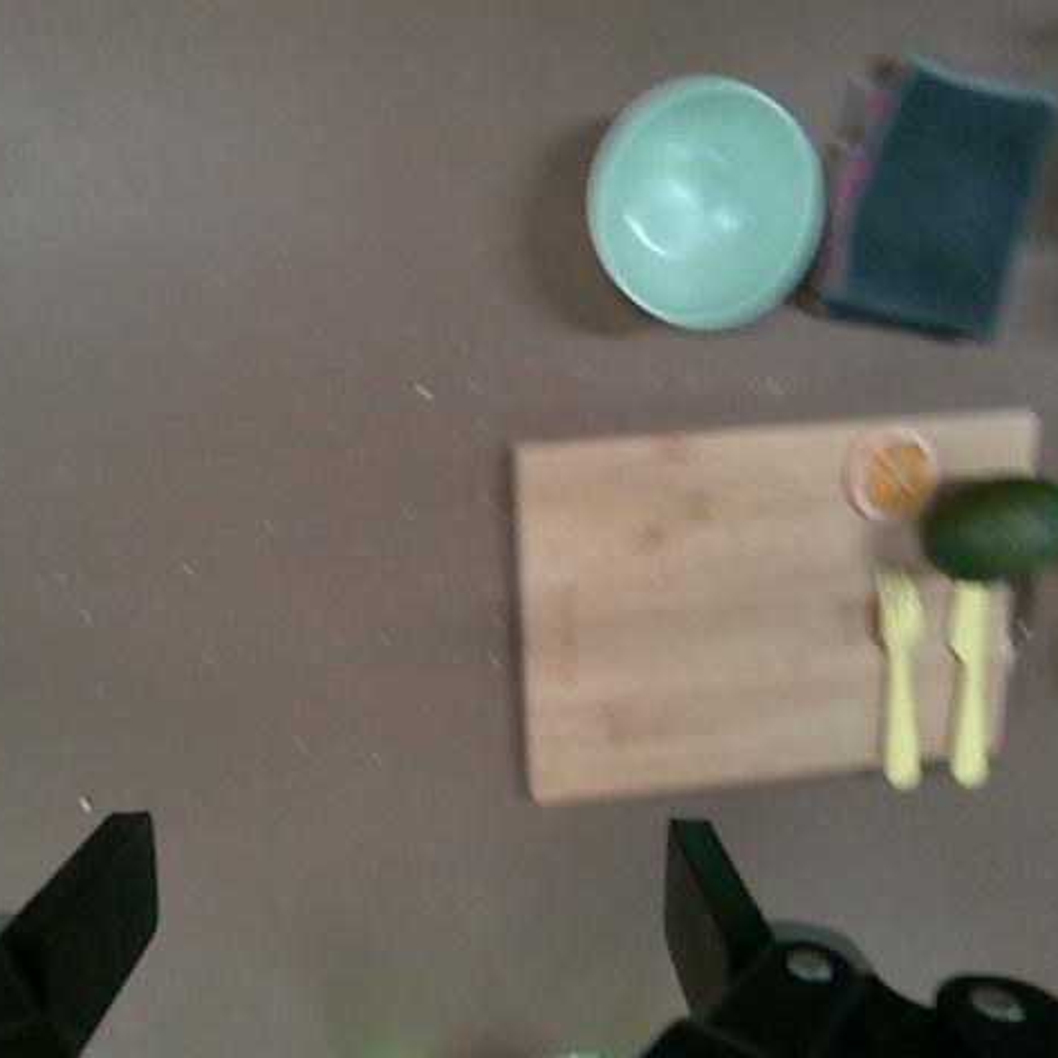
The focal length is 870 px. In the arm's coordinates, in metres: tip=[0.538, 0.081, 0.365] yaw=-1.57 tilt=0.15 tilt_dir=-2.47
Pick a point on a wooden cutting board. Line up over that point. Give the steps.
Wooden cutting board: pixel (698, 565)
Going straight down, the gripper lands at: (393, 481)
Gap right in the picture ≈ 0.186 m
Gap up in the picture ≈ -0.056 m
Picture right, in the arm's axes = (cos(yaw), sin(yaw)) = (cos(-1.57), sin(-1.57)) = (0.001, -1.000)
Picture up, in the arm's axes = (-sin(yaw), cos(yaw)) = (1.000, 0.001)
Move = gap right * picture right + gap up * picture up = 0.186 * (0.001, -1.000) + (-0.056) * (1.000, 0.001) = (-0.056, -0.186) m
Goal = tip + move = (0.538, 0.081) + (-0.056, -0.186) = (0.482, -0.105) m
Length of the move = sqrt((-0.056)^2 + (-0.186)^2) = 0.194 m
Lined up to begin with (within 0.02 m)? 0.194 >= 0.02, so no
